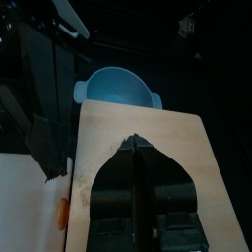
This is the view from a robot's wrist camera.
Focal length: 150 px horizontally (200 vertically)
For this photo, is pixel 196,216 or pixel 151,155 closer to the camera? pixel 196,216
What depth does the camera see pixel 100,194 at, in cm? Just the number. 7.2
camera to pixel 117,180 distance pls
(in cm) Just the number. 7.8
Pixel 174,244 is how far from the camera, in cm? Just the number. 6.4
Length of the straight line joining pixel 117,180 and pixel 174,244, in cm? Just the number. 3.3
